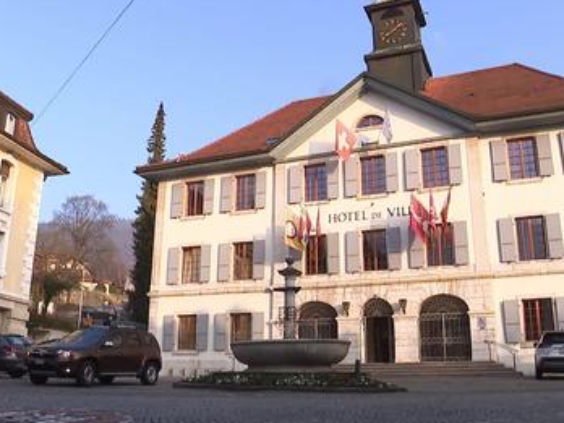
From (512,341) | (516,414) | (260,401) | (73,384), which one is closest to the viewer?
(516,414)

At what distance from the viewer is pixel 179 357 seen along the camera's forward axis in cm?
3017

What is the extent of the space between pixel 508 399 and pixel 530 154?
54.5 feet

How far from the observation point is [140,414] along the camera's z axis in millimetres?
9501

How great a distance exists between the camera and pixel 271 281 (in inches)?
1151

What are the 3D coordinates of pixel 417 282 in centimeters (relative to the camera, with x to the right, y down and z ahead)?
(556, 293, 2678)

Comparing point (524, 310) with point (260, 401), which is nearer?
point (260, 401)

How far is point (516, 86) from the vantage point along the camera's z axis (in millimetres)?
30295

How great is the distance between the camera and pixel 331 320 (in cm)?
2825

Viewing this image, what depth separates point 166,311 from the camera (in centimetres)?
3112

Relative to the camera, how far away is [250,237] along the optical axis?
3048cm

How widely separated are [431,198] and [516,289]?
4.97 m

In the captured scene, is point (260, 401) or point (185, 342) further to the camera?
point (185, 342)

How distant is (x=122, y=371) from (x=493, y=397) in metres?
10.0

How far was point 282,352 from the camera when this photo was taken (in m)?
17.6

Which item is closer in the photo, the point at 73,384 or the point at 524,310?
the point at 73,384

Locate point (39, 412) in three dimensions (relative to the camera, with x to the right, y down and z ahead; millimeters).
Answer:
(-3492, 2895, 9254)

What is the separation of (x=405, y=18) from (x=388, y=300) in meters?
14.8

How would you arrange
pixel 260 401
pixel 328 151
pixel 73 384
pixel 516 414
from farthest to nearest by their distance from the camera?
1. pixel 328 151
2. pixel 73 384
3. pixel 260 401
4. pixel 516 414

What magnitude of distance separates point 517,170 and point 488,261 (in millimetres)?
4091

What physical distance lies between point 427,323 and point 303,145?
1013 centimetres

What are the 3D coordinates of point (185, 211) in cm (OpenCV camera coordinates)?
(-487, 0, 3251)

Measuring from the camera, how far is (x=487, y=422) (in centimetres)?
864
